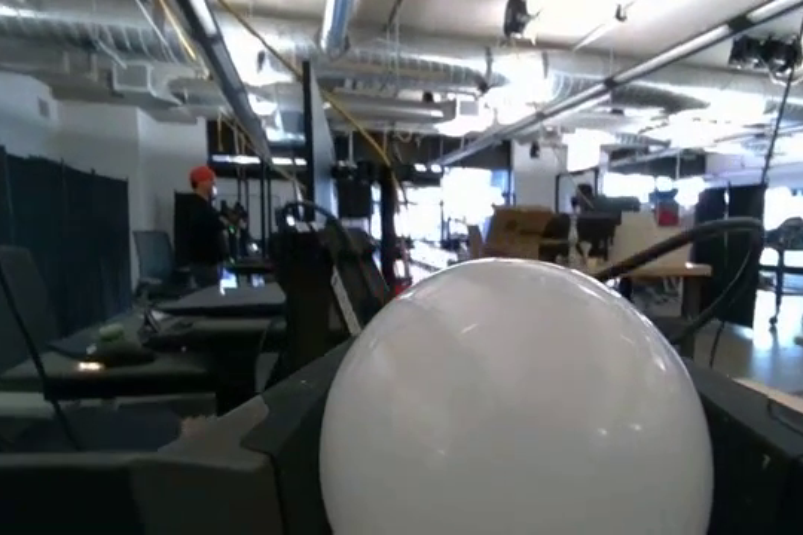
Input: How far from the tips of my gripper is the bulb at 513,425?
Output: Roughly 5.0cm.
